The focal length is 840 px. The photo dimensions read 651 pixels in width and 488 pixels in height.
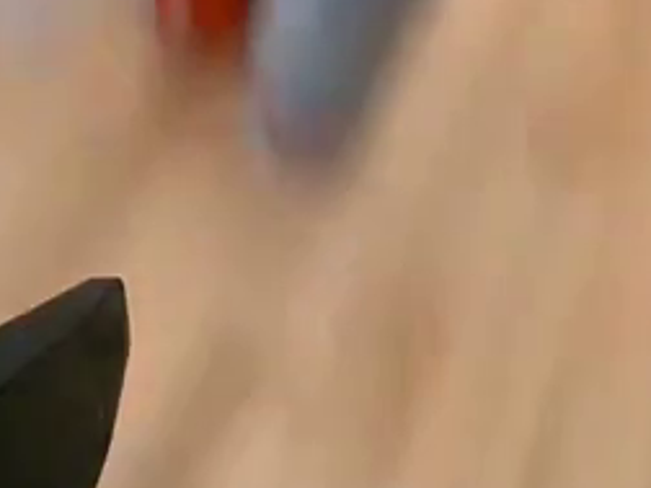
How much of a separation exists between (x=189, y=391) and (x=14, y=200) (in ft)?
0.339

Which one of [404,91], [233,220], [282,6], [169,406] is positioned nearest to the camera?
[282,6]

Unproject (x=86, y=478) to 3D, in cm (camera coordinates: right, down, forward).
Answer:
(-2.7, 2.6, 9.6)

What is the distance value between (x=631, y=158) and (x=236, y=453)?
23.1 cm

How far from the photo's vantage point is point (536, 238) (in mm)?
370

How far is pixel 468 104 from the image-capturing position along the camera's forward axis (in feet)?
1.289

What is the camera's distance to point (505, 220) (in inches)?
14.59

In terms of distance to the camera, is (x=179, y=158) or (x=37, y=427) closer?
(x=37, y=427)

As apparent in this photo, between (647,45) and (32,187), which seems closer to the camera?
(32,187)

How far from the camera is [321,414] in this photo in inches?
12.61

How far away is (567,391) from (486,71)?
0.514ft

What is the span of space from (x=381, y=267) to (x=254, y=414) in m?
0.080

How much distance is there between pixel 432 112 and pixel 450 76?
0.024m

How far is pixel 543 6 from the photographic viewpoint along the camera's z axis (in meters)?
0.428

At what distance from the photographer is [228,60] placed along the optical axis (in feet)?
1.175

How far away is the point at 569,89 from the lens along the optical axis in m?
0.409

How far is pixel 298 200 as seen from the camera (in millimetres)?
355

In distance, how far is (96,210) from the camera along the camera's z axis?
13.18 inches

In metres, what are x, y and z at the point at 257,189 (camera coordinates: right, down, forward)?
(-0.029, -0.023, 0.352)

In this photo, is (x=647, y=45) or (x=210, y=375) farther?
(x=647, y=45)

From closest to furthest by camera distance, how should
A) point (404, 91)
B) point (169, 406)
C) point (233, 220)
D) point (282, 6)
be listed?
1. point (282, 6)
2. point (169, 406)
3. point (233, 220)
4. point (404, 91)

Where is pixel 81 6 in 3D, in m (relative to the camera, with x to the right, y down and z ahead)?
(-0.111, -0.108, 0.372)

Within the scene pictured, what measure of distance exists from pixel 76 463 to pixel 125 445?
219 millimetres
